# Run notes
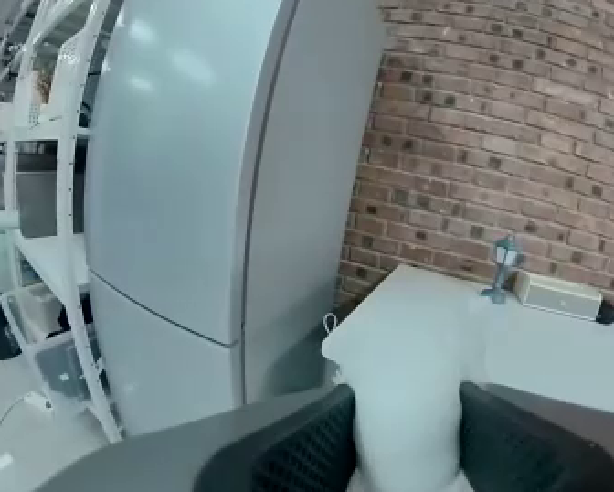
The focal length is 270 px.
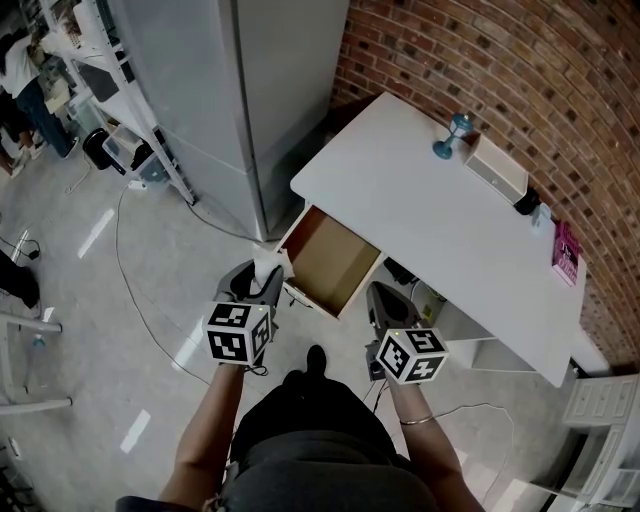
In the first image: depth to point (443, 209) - 817 millimetres
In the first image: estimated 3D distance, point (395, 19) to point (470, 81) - 371 millimetres
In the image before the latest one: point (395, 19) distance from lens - 807 millimetres
